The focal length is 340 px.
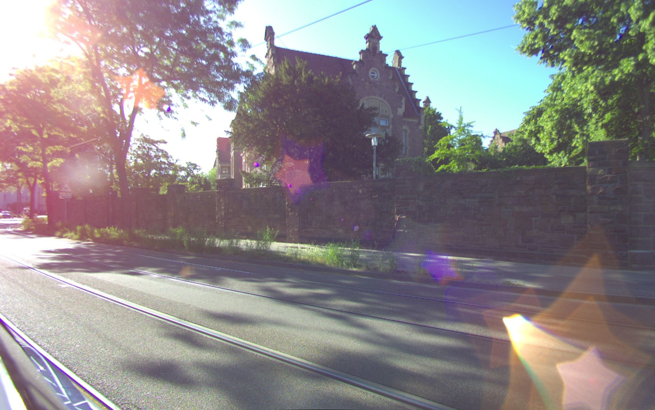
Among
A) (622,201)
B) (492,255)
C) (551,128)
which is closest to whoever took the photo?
(622,201)

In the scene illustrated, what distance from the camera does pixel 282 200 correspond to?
13878mm

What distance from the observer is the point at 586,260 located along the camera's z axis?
770cm

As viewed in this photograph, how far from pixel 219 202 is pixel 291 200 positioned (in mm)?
4833

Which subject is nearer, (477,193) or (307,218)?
(477,193)

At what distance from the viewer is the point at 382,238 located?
10983 mm

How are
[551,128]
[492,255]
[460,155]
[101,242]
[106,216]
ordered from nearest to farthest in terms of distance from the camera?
[492,255]
[551,128]
[101,242]
[106,216]
[460,155]

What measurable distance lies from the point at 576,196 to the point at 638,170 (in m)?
1.18

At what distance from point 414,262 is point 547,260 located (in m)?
3.10

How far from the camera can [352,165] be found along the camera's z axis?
1867 cm

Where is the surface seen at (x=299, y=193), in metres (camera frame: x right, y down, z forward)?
(-0.90, -0.38, 13.24)

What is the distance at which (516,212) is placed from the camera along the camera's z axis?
8674mm

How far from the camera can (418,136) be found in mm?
38009

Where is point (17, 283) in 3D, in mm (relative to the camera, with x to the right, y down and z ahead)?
(-6457, 1636, 7215)

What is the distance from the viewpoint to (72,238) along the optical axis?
62.5 ft

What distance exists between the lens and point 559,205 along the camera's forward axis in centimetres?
807

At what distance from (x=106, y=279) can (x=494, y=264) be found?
9029 millimetres

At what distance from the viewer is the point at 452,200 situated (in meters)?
9.66

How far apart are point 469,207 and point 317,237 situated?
551cm

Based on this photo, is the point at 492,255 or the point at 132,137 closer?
the point at 492,255

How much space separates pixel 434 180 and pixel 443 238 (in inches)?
65.4

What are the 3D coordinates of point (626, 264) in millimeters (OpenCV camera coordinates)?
(6489, 1260, 7272)

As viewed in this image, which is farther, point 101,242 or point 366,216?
point 101,242
